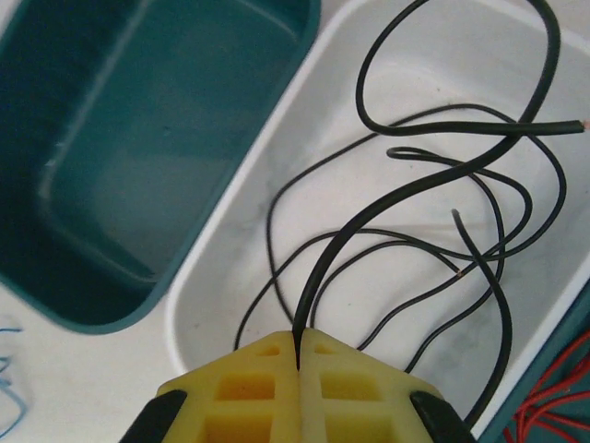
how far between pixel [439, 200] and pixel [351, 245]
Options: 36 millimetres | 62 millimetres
62 millimetres
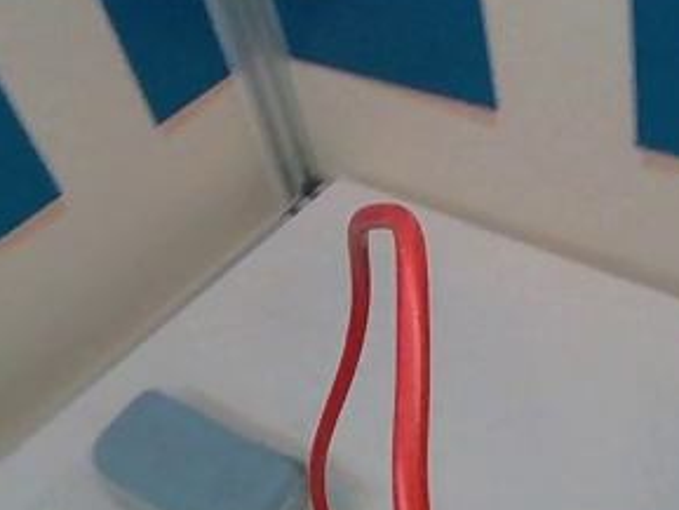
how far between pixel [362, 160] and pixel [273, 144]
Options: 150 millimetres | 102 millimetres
102 millimetres
